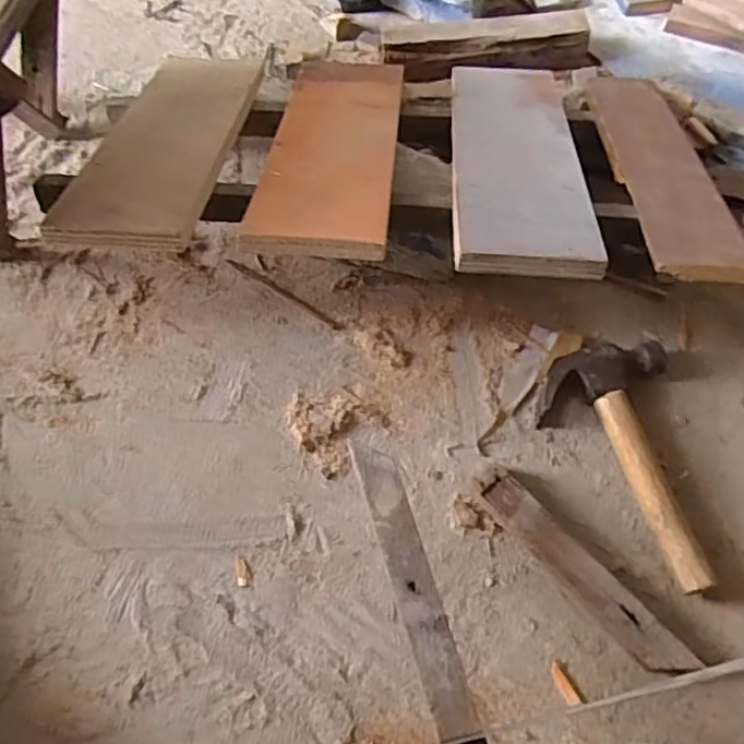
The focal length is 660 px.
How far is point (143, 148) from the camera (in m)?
0.610
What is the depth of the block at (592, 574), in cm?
51.3
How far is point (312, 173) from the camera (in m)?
0.607
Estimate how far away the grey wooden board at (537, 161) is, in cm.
61.2
